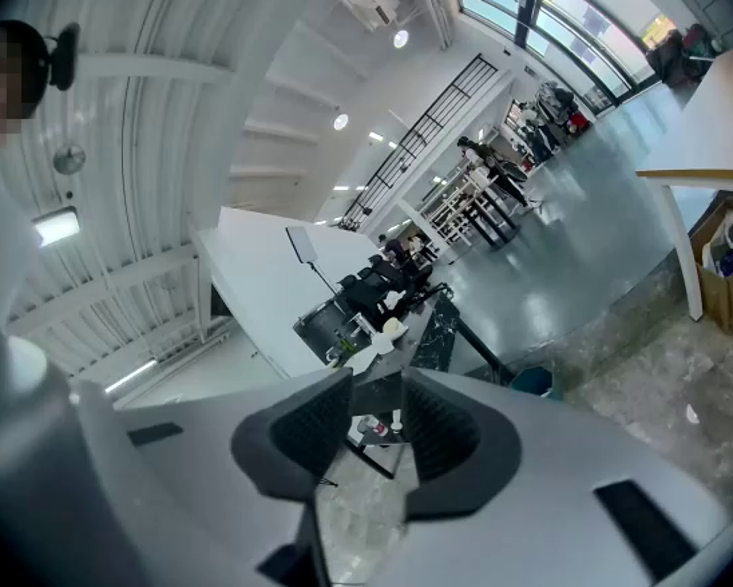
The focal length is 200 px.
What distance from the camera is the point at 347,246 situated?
4.269 meters

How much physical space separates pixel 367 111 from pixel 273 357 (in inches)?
278.72

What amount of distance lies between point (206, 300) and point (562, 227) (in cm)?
480.3

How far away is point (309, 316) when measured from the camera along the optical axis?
7.118 feet

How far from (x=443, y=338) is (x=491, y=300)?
4.096 ft

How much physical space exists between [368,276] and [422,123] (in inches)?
194.31

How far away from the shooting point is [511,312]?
4.248ft

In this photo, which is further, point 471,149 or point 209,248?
point 471,149

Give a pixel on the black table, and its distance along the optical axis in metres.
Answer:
[434,333], 0.711 metres

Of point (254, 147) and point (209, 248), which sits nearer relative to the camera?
point (209, 248)

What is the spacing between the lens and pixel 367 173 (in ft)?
22.795

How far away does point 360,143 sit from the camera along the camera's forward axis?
18.496 ft

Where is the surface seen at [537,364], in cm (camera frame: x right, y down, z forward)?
(84.3, 37.9, 80.9)

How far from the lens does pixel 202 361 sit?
12.561 ft

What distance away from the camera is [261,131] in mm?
4167

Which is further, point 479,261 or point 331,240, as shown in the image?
point 331,240

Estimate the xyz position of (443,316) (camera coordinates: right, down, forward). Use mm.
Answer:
(321, 99, 815)

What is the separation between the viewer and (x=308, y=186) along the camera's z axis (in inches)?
285.25
